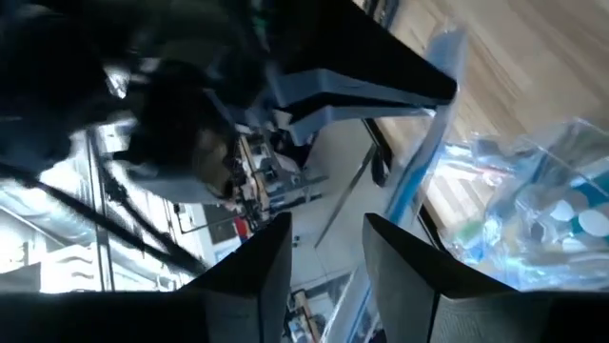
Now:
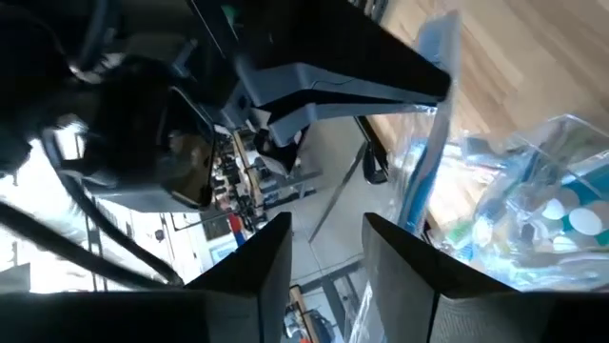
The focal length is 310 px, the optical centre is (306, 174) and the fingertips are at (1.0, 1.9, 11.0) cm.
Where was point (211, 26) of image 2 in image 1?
[247, 35]
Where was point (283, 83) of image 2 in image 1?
[305, 86]
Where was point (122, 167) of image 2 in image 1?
[161, 159]
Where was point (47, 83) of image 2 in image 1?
[92, 83]
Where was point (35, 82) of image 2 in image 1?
[83, 82]
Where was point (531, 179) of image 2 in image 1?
[540, 181]
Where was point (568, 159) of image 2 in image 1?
[577, 162]
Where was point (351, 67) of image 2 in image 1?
[366, 72]
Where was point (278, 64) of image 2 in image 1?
[303, 69]
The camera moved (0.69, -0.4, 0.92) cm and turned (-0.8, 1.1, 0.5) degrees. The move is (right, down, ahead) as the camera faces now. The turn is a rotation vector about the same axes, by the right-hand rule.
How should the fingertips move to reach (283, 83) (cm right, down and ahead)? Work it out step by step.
In image 1: (305, 86)
Lens distortion: small, but the point shifts too little to triangulate reliably
Depth ≈ 11.9 cm
Right of the camera = (x - centre x) · depth / focal length = (283 - 306) · 11.9 / 310 = -0.9 cm
Down from the camera = (y - centre y) · depth / focal length = (83 - 174) · 11.9 / 310 = -3.5 cm
From the fingertips = (right, down, depth) - fingertips = (-0.9, -3.5, 11.9) - (1.0, 1.9, 11.0) = (-1.9, -5.4, 0.9) cm
Would closing now pinch that exact spot? no
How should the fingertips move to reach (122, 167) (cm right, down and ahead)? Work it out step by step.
In image 1: (161, 159)
Lens distortion: small
Without the rotation = (161, 159) rotated by (0.8, -1.1, -0.5) degrees = (153, 156)
Disparity in x = 153 - 122 = 31 px
Pixels from centre = 153 - 306 = -153 px
Depth = (focal length · move right - pixels from centre · move ahead) / disparity = (310 · 0.69 - (-153) · 0.92) / 31 = (213.9 - (-140.76)) / 31 = 354.66 / 31 = 11.4 cm
Right of the camera = (x - centre x) · depth / focal length = (122 - 306) · 11.4 / 310 = -6.8 cm
Down from the camera = (y - centre y) · depth / focal length = (167 - 174) · 11.4 / 310 = -0.3 cm
From the fingertips = (right, down, depth) - fingertips = (-6.8, -0.3, 11.4) - (1.0, 1.9, 11.0) = (-7.8, -2.2, 0.4) cm
Would closing now pinch that exact spot? no
